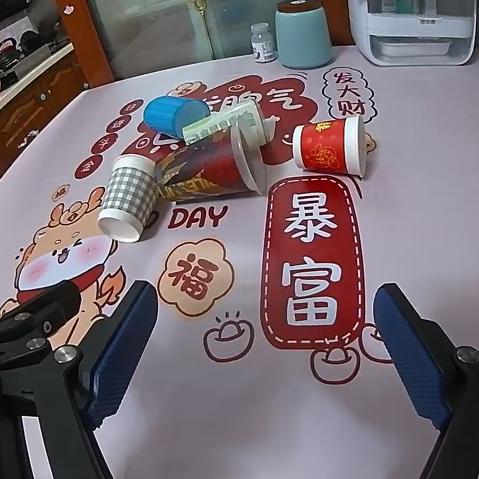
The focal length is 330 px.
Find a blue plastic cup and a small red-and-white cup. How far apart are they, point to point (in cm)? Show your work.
Blue plastic cup: at (173, 115), depth ≈ 45.9 cm
Small red-and-white cup: at (329, 154), depth ≈ 35.3 cm
Offset in the image plane ≈ 21.9 cm
Depth offset = 45.9 - 35.3 = 10.6 cm
Straight-line distance = sqrt(offset in the image plane^2 + depth offset^2) = sqrt(21.9^2 + 10.6^2) = 24.3 cm
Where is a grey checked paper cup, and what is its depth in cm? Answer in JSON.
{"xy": [128, 194], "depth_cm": 34.4}
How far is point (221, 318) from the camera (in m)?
0.281
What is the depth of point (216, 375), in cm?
24.4
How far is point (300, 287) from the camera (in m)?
0.291
